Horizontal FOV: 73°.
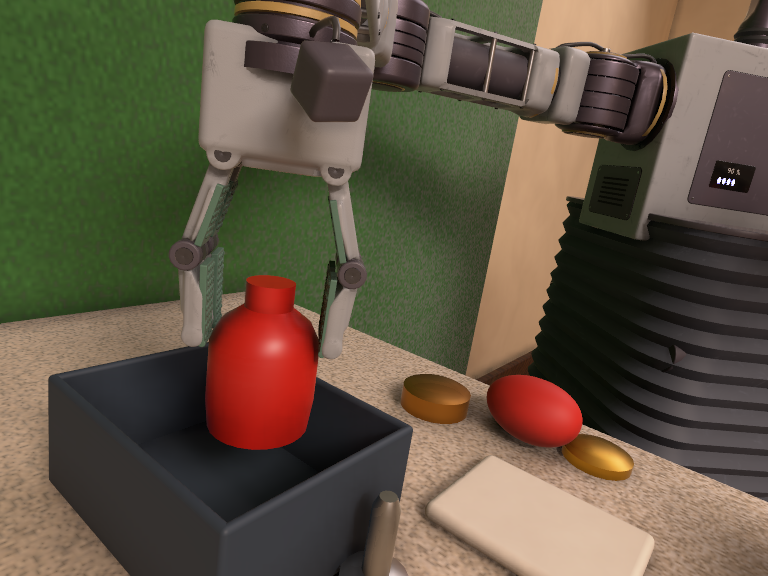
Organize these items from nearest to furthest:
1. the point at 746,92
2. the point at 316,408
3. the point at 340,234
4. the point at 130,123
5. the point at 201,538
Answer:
1. the point at 201,538
2. the point at 340,234
3. the point at 316,408
4. the point at 130,123
5. the point at 746,92

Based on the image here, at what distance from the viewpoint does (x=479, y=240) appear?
1.39 meters

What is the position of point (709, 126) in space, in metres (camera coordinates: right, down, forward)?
(0.473, -0.235, 0.748)

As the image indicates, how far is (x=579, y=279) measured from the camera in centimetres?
97.2

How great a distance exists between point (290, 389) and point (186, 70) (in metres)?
0.52

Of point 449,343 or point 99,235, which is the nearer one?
point 99,235

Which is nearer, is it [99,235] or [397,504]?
[397,504]

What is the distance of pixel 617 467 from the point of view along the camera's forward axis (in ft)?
1.43

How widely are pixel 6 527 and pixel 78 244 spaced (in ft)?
1.25

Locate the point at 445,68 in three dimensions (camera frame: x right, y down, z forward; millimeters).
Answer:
(77, -273, 641)

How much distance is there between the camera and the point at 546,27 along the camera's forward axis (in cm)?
190.7

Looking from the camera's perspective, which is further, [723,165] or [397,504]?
[723,165]

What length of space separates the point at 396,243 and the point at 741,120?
618mm

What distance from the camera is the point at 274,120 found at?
0.820 feet

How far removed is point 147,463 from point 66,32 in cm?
49.4

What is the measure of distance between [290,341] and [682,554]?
12.24 inches

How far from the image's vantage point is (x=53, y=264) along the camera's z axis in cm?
57.8

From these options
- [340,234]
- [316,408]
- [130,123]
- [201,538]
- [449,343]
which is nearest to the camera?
[201,538]

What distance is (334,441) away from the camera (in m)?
0.36

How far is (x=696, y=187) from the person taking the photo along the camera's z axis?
2.527ft

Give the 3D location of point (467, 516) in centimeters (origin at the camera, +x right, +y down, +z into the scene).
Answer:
(5.5, 15.1, 34.1)

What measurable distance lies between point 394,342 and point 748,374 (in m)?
0.67

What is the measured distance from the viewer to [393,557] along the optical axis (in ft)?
0.99
